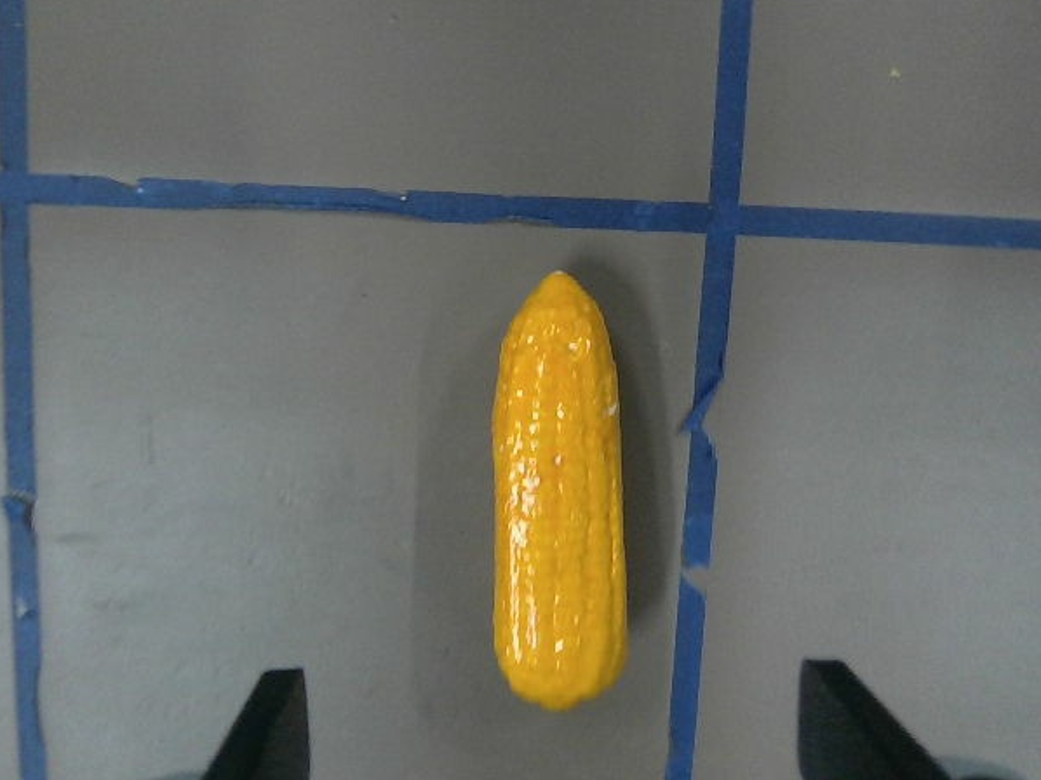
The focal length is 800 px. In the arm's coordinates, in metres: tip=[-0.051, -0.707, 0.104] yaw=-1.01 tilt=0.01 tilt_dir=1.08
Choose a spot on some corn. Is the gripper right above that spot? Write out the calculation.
Corn: pixel (559, 622)
Going straight down, the gripper lands at: (532, 576)
Error right in the image ≈ 0.008 m
Error up in the image ≈ -0.013 m
Image right, in the arm's axes = (cos(yaw), sin(yaw)) = (cos(-1.01), sin(-1.01)) = (0.532, -0.847)
Image up, in the arm's axes = (-sin(yaw), cos(yaw)) = (0.847, 0.532)
Move = error right · image right + error up · image up = 0.008 · (0.532, -0.847) + (-0.013) · (0.847, 0.532) = (-0.007, -0.014) m
New position = tip + move = (-0.051, -0.707) + (-0.007, -0.014) = (-0.058, -0.721) m
Length of the move = √((-0.007)² + (-0.014)²) = 0.016 m
Lined up (within 0.02 m)? 0.016 < 0.02, so yes
